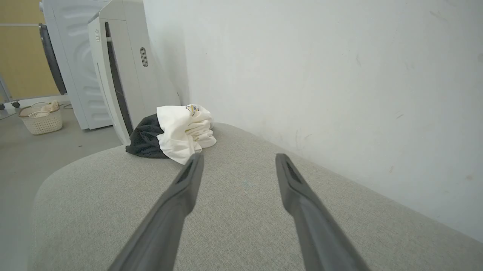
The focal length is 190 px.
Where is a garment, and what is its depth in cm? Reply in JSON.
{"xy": [174, 135], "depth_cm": 36.3}
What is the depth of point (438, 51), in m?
0.323
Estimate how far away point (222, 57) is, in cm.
78.7
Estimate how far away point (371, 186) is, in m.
0.484
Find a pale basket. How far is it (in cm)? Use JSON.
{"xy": [41, 119], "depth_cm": 139.1}
